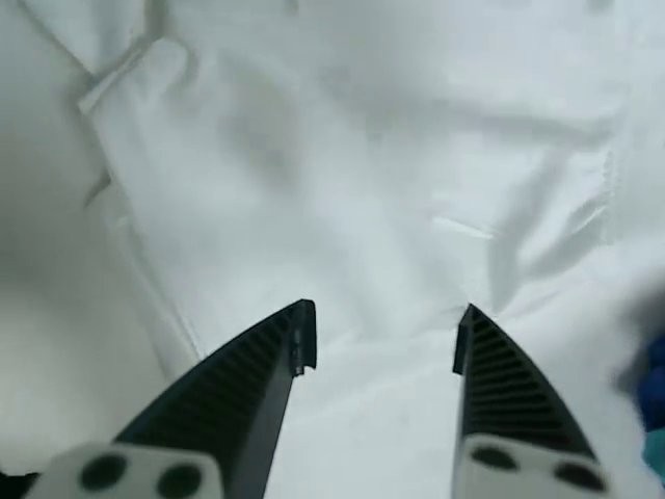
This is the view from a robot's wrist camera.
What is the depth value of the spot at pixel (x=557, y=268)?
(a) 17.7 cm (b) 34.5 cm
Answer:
a
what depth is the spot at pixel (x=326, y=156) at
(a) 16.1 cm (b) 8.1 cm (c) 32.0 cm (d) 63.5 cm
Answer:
a
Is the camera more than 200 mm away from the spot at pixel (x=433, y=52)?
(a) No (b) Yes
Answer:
a
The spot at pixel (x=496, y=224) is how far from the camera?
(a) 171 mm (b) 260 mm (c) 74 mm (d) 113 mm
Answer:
a
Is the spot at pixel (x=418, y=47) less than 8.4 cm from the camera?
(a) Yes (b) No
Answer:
b
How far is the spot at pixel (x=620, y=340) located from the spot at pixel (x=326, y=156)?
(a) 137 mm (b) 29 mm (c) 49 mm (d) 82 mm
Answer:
a
